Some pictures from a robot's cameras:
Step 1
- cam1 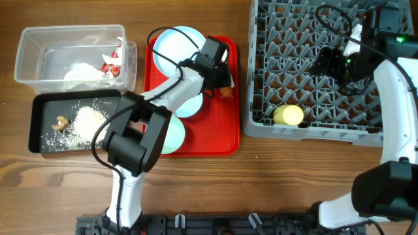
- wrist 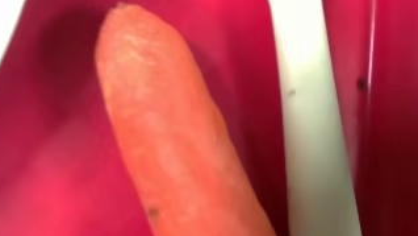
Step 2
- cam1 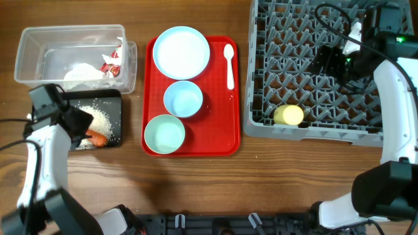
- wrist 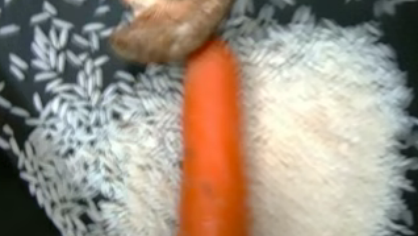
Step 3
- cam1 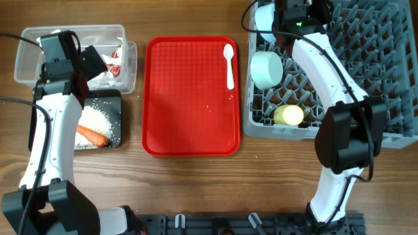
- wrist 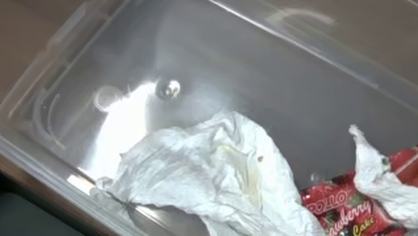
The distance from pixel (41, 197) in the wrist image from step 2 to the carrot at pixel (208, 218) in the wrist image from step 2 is 2.6 inches.
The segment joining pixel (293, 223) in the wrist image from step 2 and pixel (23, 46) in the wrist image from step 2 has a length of 4.5 inches.
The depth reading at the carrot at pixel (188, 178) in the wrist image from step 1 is 3.0 inches.
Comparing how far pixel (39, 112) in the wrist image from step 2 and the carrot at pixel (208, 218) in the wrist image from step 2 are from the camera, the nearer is the carrot at pixel (208, 218) in the wrist image from step 2.
